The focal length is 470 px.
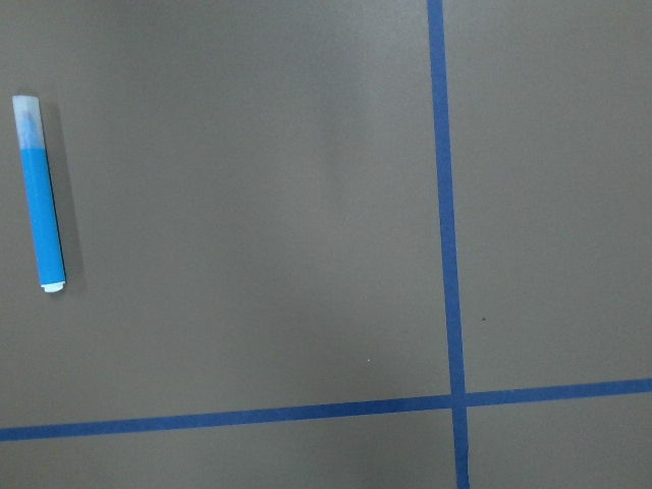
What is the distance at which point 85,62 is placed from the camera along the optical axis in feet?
1.055

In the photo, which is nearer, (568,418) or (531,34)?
(531,34)

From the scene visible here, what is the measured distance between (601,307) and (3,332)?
1.396 feet

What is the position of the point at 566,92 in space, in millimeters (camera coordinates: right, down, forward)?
(162, -101, 315)

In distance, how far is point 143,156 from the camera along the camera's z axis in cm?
32.6

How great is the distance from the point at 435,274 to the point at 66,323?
0.869 feet

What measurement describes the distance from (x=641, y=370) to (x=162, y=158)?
36.7 cm

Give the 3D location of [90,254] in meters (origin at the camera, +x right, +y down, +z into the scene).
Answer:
(-0.167, 0.008, 0.332)

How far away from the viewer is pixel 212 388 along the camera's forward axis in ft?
1.108

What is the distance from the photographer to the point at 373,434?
1.108 feet

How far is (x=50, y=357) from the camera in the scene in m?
0.339

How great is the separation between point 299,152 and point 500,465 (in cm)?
26.5

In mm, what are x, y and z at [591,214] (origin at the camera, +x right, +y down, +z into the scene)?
(182, -20, 322)

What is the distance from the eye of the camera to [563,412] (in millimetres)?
333

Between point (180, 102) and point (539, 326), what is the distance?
293mm

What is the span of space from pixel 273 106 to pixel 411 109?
9.4 cm

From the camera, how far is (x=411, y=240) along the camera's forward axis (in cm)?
32.6

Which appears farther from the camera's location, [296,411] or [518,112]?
[296,411]

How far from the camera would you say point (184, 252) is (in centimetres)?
33.0

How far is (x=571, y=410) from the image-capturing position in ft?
1.092
